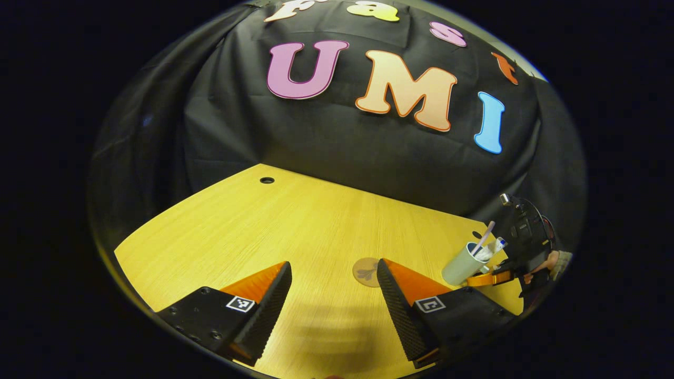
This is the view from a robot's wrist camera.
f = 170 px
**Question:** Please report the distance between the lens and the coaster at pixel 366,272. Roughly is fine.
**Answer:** about 285 mm

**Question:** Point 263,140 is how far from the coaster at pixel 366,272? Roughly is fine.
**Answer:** about 599 mm

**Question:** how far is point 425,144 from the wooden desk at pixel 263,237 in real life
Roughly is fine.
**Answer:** about 563 mm

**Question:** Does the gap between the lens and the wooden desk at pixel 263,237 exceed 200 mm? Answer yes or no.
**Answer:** yes

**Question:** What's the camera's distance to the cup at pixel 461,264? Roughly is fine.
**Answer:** about 244 mm

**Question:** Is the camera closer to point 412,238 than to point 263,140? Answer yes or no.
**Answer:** yes

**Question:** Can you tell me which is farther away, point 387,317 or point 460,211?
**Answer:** point 460,211

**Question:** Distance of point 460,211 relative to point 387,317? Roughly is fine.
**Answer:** about 602 mm

